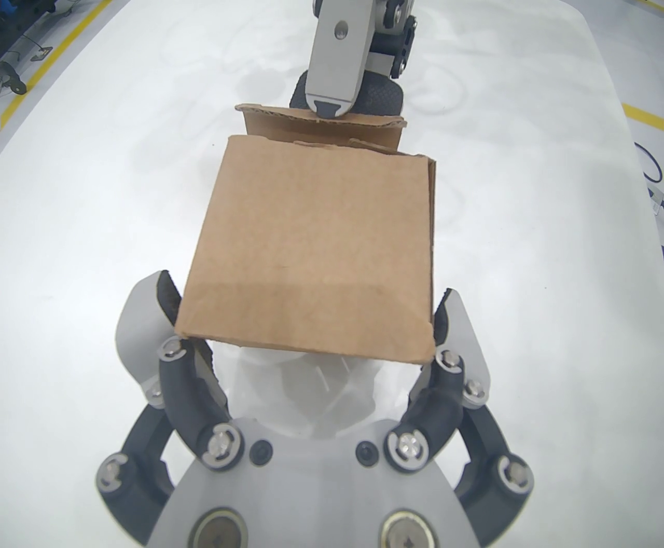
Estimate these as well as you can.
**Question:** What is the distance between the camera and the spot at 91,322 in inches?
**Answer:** 6.2

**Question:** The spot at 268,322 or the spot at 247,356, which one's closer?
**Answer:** spot at 268,322

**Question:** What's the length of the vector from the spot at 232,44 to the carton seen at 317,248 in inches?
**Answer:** 11.3

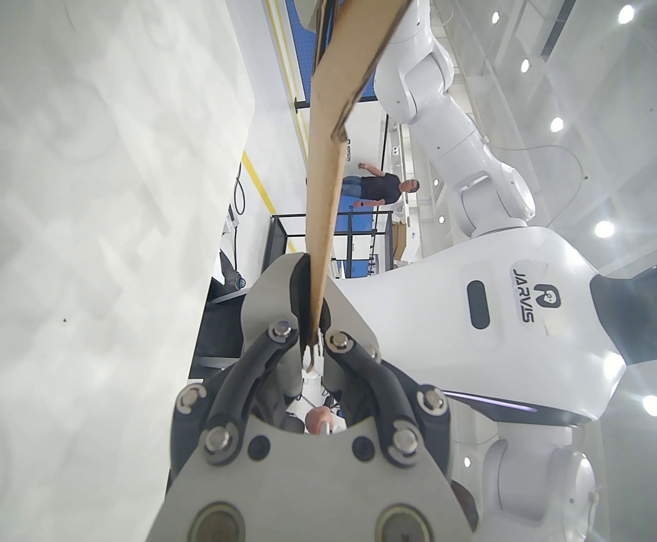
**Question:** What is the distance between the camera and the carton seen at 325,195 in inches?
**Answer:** 3.0

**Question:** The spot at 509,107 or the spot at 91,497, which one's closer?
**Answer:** spot at 91,497

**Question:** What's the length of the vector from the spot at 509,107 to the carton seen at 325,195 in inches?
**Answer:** 225.9

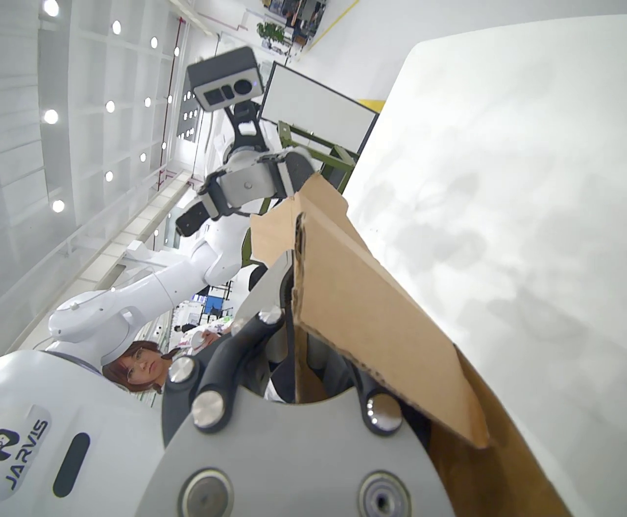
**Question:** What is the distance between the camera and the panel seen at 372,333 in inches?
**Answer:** 2.6

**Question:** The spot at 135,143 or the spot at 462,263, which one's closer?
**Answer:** spot at 462,263

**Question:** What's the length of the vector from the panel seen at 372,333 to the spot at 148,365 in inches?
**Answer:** 45.4

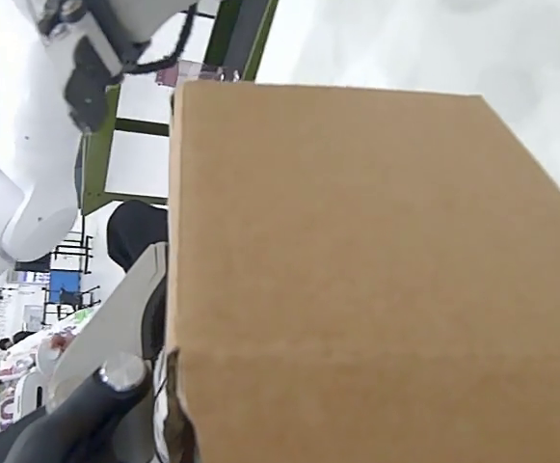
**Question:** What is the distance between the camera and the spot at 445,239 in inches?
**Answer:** 3.3

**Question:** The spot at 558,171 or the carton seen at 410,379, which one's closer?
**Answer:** carton seen at 410,379

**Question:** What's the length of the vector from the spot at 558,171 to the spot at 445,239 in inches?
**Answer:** 7.8

